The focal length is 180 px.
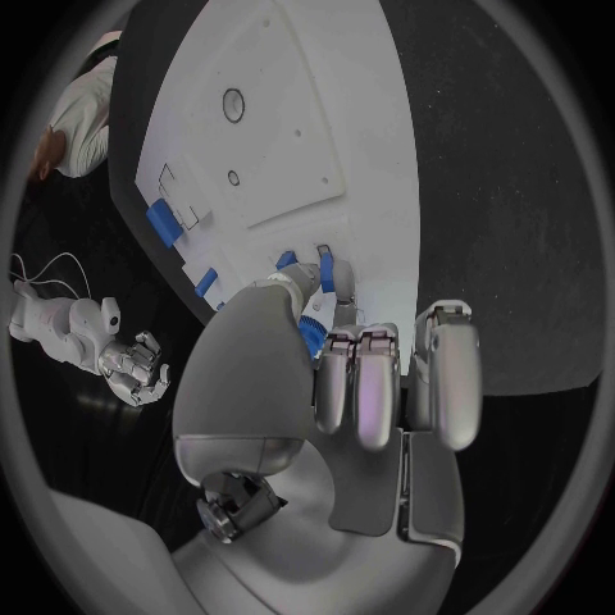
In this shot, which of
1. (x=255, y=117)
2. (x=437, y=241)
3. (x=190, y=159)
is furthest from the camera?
(x=190, y=159)

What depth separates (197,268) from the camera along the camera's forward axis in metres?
0.258

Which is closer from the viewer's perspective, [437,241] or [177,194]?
[437,241]

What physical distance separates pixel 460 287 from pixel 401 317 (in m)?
0.064

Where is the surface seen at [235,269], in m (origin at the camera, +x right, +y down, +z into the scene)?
(-0.100, -0.043, 0.221)

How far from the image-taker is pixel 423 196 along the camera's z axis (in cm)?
9.5

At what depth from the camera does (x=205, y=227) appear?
19.1 centimetres

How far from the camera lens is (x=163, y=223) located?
7.48 inches

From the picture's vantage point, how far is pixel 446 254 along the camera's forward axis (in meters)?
0.112

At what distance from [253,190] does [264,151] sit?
0.101 feet

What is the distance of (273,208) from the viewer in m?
0.134

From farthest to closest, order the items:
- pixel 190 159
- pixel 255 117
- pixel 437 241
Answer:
pixel 190 159 > pixel 437 241 > pixel 255 117

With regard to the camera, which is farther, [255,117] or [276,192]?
[276,192]

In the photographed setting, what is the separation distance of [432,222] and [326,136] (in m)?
0.087

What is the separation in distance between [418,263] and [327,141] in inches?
3.90

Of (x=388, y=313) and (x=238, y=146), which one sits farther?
(x=388, y=313)

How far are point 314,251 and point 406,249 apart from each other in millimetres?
76

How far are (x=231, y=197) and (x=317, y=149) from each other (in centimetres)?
9.0

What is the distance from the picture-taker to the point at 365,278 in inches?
6.08

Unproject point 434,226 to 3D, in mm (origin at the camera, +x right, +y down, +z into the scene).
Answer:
(91, -49, 104)

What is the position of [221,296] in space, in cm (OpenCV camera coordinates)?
(-15.6, -1.9, 28.7)

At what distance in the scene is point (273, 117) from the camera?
3.41 inches

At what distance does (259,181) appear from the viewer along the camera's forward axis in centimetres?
12.1
